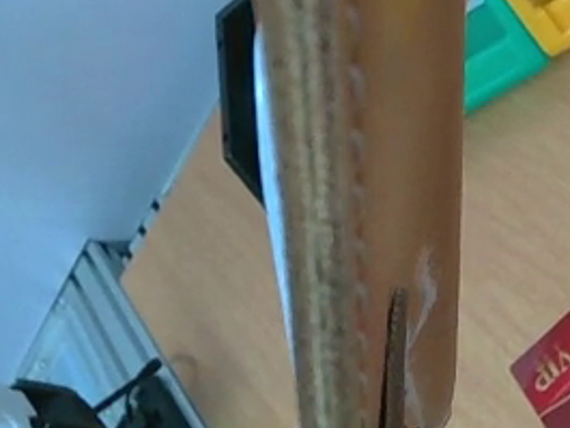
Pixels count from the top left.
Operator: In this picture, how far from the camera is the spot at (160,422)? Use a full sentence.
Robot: From the lens, the spot at (160,422) is about 71.5 centimetres away.
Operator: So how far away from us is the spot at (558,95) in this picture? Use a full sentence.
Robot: By my estimate, the spot at (558,95) is 51.1 centimetres from the camera.
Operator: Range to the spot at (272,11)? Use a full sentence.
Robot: The camera is separated from the spot at (272,11) by 6.1 centimetres.
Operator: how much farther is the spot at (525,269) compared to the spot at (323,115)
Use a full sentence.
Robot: The additional distance from the camera to the spot at (525,269), beyond the spot at (323,115), is 43.2 centimetres.
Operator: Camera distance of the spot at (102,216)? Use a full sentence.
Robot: The z-distance from the camera to the spot at (102,216) is 90.6 centimetres.
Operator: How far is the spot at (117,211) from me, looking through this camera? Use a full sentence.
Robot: The estimated depth of the spot at (117,211) from the camera is 91.3 centimetres.
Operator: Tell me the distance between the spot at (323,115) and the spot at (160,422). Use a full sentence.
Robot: The distance of the spot at (323,115) from the spot at (160,422) is about 68.4 centimetres.
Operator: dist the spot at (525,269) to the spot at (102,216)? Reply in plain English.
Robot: Straight-line distance, the spot at (525,269) to the spot at (102,216): 53.0 centimetres.
